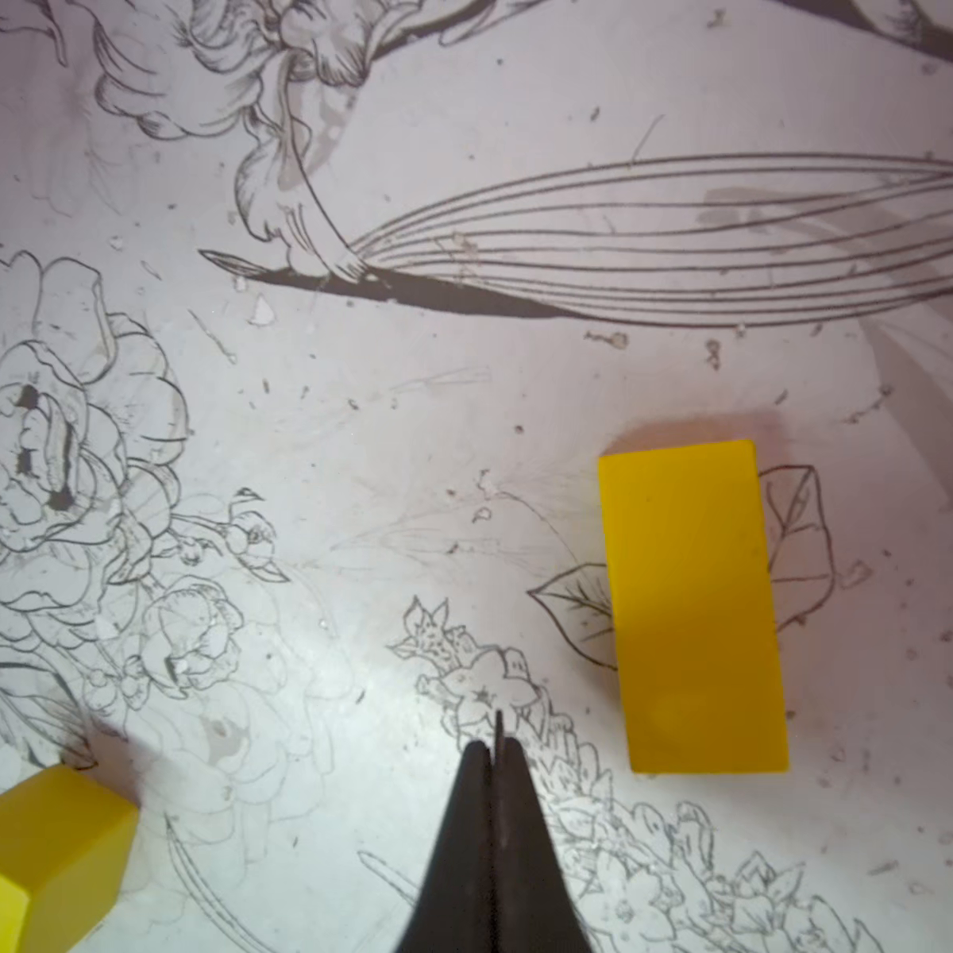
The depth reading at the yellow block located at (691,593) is 105 mm.
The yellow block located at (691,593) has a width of 30 mm.
